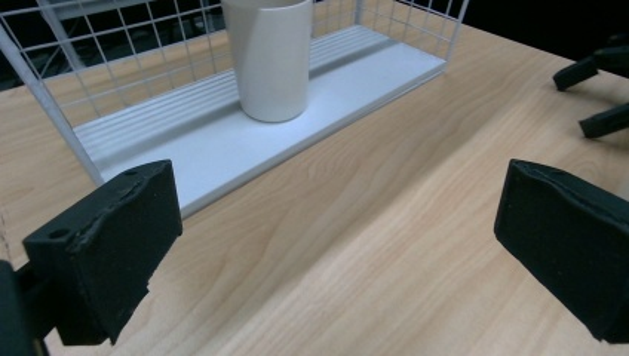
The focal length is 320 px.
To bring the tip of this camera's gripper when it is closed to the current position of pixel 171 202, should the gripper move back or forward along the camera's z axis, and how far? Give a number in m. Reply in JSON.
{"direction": "back", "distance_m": 0.030}

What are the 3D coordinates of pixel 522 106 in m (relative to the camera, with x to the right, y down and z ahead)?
(0.240, -0.083, 0.368)

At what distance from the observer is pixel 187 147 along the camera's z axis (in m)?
0.28

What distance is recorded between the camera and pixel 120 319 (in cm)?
6.3

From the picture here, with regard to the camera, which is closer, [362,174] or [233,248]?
[233,248]

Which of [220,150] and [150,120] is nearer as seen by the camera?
[220,150]

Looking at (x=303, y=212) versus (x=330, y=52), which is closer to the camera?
(x=303, y=212)

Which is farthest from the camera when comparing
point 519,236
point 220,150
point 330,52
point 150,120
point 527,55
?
point 527,55

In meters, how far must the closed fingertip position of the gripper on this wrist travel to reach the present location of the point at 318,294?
0.12

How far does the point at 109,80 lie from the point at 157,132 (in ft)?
0.49

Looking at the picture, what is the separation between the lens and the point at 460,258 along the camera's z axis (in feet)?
0.74

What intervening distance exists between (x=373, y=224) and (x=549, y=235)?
0.17 m

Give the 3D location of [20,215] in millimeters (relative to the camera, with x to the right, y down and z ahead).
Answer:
(-220, 28, 238)

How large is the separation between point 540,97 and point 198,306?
42.9 cm

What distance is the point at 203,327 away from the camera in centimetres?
18.8

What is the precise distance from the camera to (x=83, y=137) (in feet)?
0.93

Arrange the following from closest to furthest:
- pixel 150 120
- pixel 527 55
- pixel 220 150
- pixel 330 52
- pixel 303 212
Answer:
1. pixel 303 212
2. pixel 220 150
3. pixel 150 120
4. pixel 330 52
5. pixel 527 55

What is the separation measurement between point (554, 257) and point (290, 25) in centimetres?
22.4

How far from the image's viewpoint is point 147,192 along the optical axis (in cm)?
7.2

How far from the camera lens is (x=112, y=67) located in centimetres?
39.8

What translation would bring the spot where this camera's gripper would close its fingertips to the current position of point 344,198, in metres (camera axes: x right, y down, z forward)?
(0.015, 0.014, 0.150)

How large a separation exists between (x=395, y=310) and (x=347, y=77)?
26.0cm

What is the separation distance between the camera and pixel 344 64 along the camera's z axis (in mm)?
390

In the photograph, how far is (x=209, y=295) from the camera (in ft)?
0.66

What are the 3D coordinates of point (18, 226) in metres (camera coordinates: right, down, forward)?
(-0.215, 0.035, 0.232)

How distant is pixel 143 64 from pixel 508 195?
444 millimetres

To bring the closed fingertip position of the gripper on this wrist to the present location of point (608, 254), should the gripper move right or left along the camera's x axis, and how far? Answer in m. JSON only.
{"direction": "right", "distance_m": 0.044}
